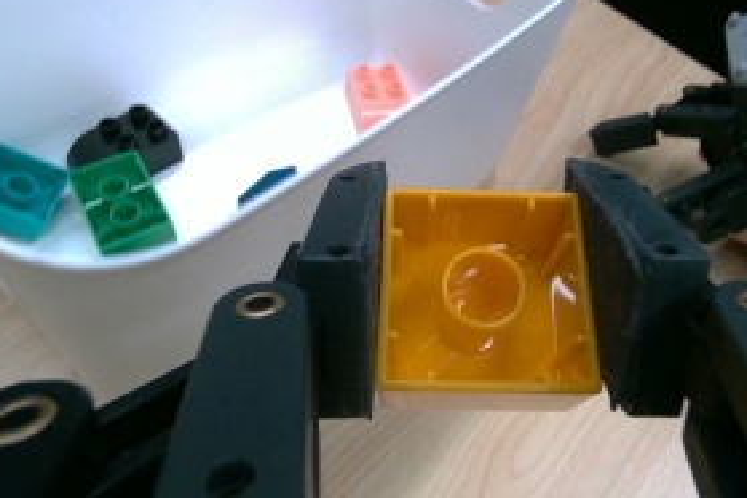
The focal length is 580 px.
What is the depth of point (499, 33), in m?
0.32
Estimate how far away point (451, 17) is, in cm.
33.6
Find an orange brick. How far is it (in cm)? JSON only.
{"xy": [376, 95], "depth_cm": 35.0}
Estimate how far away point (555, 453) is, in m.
0.26
